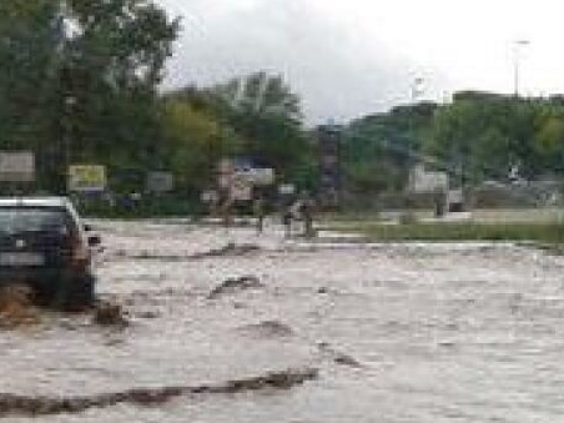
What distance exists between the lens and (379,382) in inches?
554

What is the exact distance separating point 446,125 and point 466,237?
118 inches

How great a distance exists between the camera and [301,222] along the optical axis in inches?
300

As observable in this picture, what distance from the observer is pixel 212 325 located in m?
18.6

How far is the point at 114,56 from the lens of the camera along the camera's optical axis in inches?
132

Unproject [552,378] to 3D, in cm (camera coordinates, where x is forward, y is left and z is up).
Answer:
(1161, -179, -111)

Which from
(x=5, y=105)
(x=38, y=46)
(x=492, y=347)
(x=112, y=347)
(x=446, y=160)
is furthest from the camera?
(x=112, y=347)

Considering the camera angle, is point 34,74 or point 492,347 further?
point 492,347

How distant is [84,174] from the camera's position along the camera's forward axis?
387 centimetres

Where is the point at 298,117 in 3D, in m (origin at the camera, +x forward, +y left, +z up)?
(3.49, -0.03, 0.19)

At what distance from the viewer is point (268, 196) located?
497cm

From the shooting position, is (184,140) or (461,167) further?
(461,167)

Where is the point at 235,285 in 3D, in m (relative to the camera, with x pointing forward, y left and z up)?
(19.05, 0.52, -0.81)

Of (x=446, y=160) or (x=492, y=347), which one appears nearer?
(x=446, y=160)

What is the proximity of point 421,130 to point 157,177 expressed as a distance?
0.65 m

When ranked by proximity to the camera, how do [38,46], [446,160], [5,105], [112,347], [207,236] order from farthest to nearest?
[112,347], [207,236], [446,160], [5,105], [38,46]

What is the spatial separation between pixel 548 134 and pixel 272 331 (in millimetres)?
13739

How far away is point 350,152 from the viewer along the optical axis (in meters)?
4.26

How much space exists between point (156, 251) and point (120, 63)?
6.97 metres

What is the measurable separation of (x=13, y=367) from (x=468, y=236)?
358 inches

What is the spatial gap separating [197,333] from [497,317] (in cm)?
546

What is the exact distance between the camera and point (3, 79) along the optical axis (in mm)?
3457

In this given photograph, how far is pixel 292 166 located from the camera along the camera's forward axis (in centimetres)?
404
